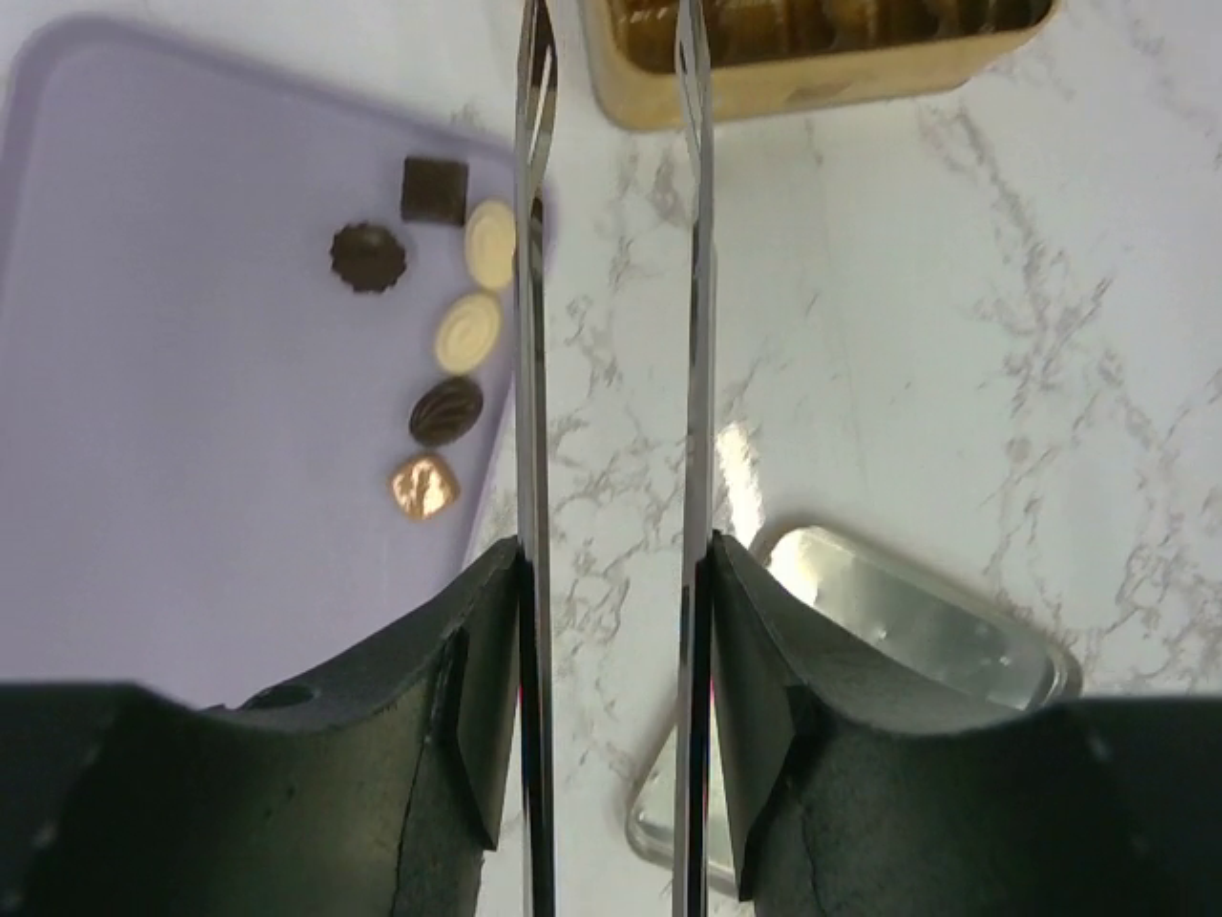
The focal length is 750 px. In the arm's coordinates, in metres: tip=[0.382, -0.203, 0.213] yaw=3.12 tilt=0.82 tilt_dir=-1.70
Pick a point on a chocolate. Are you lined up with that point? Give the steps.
Chocolate: at (447, 411)
Where the gripper would land if it went straight down: (572, 474)
Error right in the image ≈ -0.054 m
Error up in the image ≈ 0.030 m
Image right, in the arm's axes = (cos(yaw), sin(yaw)) = (cos(3.12), sin(3.12)) = (-1.000, 0.022)
Image up, in the arm's axes = (-sin(yaw), cos(yaw)) = (-0.022, -1.000)
Move = error right · image right + error up · image up = -0.054 · (-1.000, 0.022) + 0.030 · (-0.022, -1.000) = (0.053, -0.031) m
Target = tip + move = (0.382, -0.203) + (0.053, -0.031) = (0.435, -0.234) m
Length of the move = √(0.053² + (-0.031)²) = 0.061 m
Lined up (within 0.02 m)? 0.061 ≥ 0.02, so no
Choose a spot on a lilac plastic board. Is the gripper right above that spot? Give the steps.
Lilac plastic board: at (205, 400)
Where the gripper would land if it went straight down: (572, 474)
Error right in the image ≈ -0.159 m
Error up in the image ≈ 0.036 m
Image right, in the arm's axes = (cos(yaw), sin(yaw)) = (cos(3.12), sin(3.12)) = (-1.000, 0.022)
Image up, in the arm's axes = (-sin(yaw), cos(yaw)) = (-0.022, -1.000)
Move = error right · image right + error up · image up = -0.159 · (-1.000, 0.022) + 0.036 · (-0.022, -1.000) = (0.158, -0.039) m
Target = tip + move = (0.382, -0.203) + (0.158, -0.039) = (0.540, -0.242) m
Length of the move = √(0.158² + (-0.039)²) = 0.163 m
Lined up (within 0.02 m)? 0.163 ≥ 0.02, so no
